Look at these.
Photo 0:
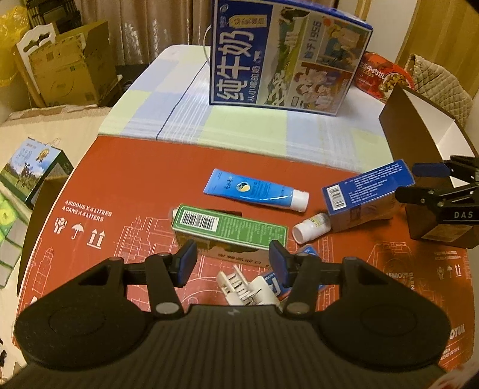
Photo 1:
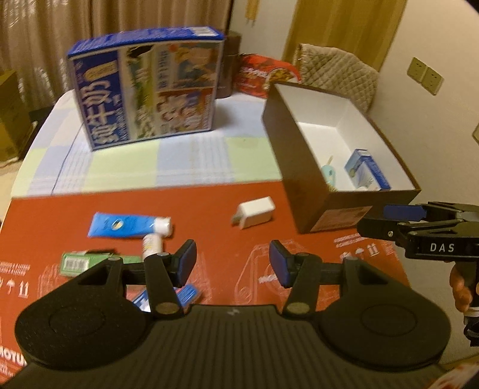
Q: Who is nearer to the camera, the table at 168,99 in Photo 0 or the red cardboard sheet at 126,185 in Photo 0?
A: The red cardboard sheet
